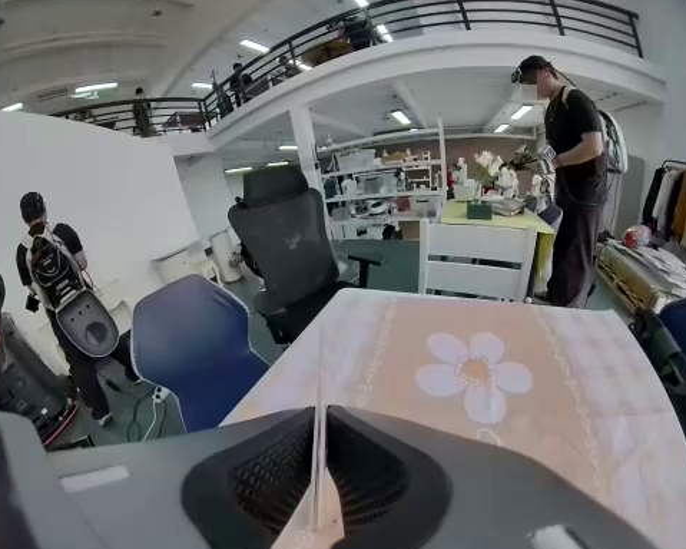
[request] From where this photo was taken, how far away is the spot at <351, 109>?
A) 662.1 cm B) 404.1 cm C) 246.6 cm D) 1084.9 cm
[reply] B)
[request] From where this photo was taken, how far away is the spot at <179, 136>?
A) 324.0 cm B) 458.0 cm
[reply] A)
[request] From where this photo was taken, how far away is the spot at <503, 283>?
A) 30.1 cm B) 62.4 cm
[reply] B)
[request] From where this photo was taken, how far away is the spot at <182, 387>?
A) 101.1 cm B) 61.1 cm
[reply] B)
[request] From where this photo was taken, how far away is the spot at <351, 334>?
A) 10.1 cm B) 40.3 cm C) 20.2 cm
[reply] B)
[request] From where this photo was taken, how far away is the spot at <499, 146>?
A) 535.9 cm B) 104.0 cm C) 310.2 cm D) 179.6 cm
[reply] A)
